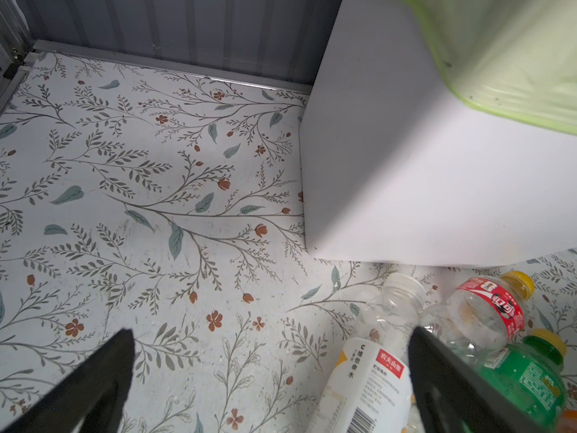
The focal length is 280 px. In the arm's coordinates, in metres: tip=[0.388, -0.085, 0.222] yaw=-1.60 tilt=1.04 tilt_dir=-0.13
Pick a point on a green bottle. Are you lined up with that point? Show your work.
Green bottle: pixel (523, 368)
Spot straight below the gripper: (230, 367)
Gap right in the image ~ 0.272 m
Gap up in the image ~ -0.004 m
Image right, in the arm's axes = (cos(yaw), sin(yaw)) = (cos(-1.60), sin(-1.60)) = (-0.029, -1.000)
Image up, in the arm's axes = (-sin(yaw), cos(yaw)) = (1.000, -0.029)
Move = gap right * image right + gap up * image up = 0.272 * (-0.029, -1.000) + (-0.004) * (1.000, -0.029) = (-0.012, -0.272) m
New position = tip + move = (0.388, -0.085) + (-0.012, -0.272) = (0.376, -0.357) m
Length of the move = sqrt((-0.012)**2 + (-0.272)**2) = 0.272 m
Lined up (within 0.02 m)? 0.272 >= 0.02, so no
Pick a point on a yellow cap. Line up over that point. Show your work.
Yellow cap: pixel (515, 277)
Spot straight below the gripper: (230, 367)
Gap right in the image ~ 0.323 m
Gap up in the image ~ 0.080 m
Image right, in the arm's axes = (cos(yaw), sin(yaw)) = (cos(-1.60), sin(-1.60)) = (-0.029, -1.000)
Image up, in the arm's axes = (-sin(yaw), cos(yaw)) = (1.000, -0.029)
Move = gap right * image right + gap up * image up = 0.323 * (-0.029, -1.000) + 0.080 * (1.000, -0.029) = (0.071, -0.325) m
New position = tip + move = (0.388, -0.085) + (0.071, -0.325) = (0.459, -0.410) m
Length of the move = sqrt(0.071**2 + (-0.325)**2) = 0.333 m
Already lined up (within 0.02 m)? 0.333 >= 0.02, so no
